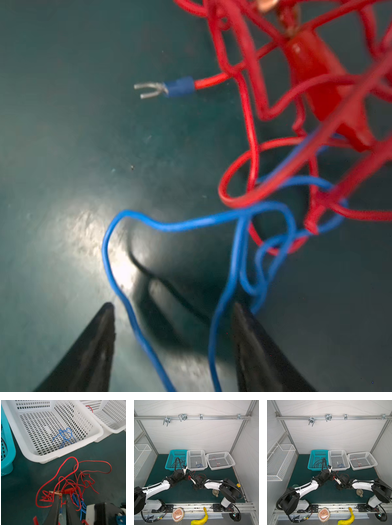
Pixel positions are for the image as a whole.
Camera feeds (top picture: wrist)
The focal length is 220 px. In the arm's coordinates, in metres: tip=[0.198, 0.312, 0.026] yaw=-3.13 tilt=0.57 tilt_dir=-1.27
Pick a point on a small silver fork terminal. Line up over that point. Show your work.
Small silver fork terminal: at (152, 90)
Spot straight below the gripper: (175, 302)
Gap right in the picture ≈ -0.011 m
Gap up in the picture ≈ 0.099 m
Picture right, in the arm's axes = (cos(yaw), sin(yaw)) = (cos(-3.13), sin(-3.13)) = (-1.000, -0.012)
Picture up, in the arm's axes = (-sin(yaw), cos(yaw)) = (0.012, -1.000)
Move = gap right * picture right + gap up * picture up = -0.011 * (-1.000, -0.012) + 0.099 * (0.012, -1.000) = (0.012, -0.099) m
Target = tip + move = (0.198, 0.312) + (0.012, -0.099) = (0.210, 0.213) m
Length of the move = sqrt(0.012^2 + (-0.099)^2) = 0.100 m
Lined up before moving (within 0.02 m)? 0.100 >= 0.02, so no
